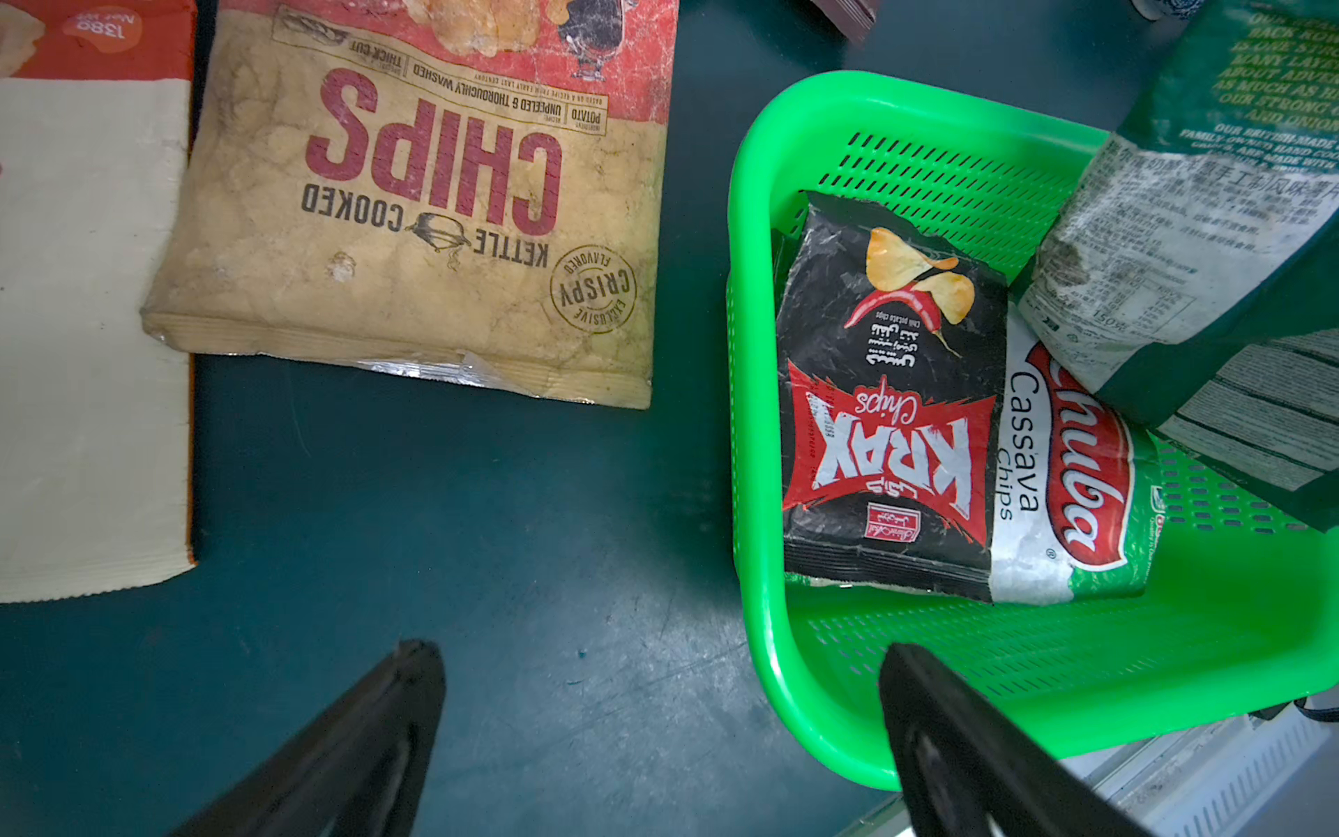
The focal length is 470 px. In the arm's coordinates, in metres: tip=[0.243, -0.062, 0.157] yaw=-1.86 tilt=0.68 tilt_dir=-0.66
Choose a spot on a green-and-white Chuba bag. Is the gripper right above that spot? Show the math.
Green-and-white Chuba bag: pixel (1072, 471)
Going straight down, the gripper lands at: (580, 564)
Offset right in the image ≈ 0.271 m
Offset up in the image ≈ 0.042 m
Image right, in the arm's axes = (cos(yaw), sin(yaw)) = (cos(-1.86), sin(-1.86)) = (-0.285, -0.958)
Image up, in the arm's axes = (-sin(yaw), cos(yaw)) = (0.958, -0.285)
Move = offset right × image right + offset up × image up = 0.271 × (-0.285, -0.958) + 0.042 × (0.958, -0.285) = (-0.037, -0.272) m
Target = tip + move = (0.243, -0.062) + (-0.037, -0.272) = (0.206, -0.334) m
Length of the move = √((-0.037)² + (-0.272)²) = 0.275 m
Lined up (within 0.02 m)? 0.275 ≥ 0.02, so no
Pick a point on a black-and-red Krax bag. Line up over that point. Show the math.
Black-and-red Krax bag: pixel (890, 406)
Going straight down, the gripper lands at: (580, 564)
Offset right in the image ≈ 0.149 m
Offset up in the image ≈ 0.072 m
Image right, in the arm's axes = (cos(yaw), sin(yaw)) = (cos(-1.86), sin(-1.86)) = (-0.285, -0.958)
Image up, in the arm's axes = (-sin(yaw), cos(yaw)) = (0.958, -0.285)
Move = offset right × image right + offset up × image up = 0.149 × (-0.285, -0.958) + 0.072 × (0.958, -0.285) = (0.027, -0.163) m
Target = tip + move = (0.243, -0.062) + (0.027, -0.163) = (0.270, -0.225) m
Length of the move = √(0.027² + (-0.163)²) = 0.165 m
Lined up already (within 0.02 m)? 0.165 ≥ 0.02, so no
